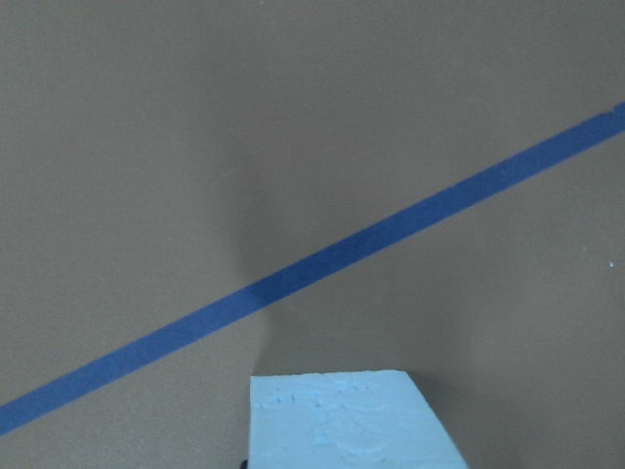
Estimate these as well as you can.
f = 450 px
**Quick one: depth of pixel (178, 234)?**
Its depth is about 15.6 cm.

**Estimate depth: pixel (57, 277).**
Somewhere near 15.5 cm.

**what depth is pixel (320, 324) at**
That's 16.6 cm.

**Please report the distance between the lens and pixel (68, 299).**
Close to 15.6 cm.

**How far off is pixel (464, 284) from whoever took this picture?**
The camera is 16.9 cm from pixel (464, 284).

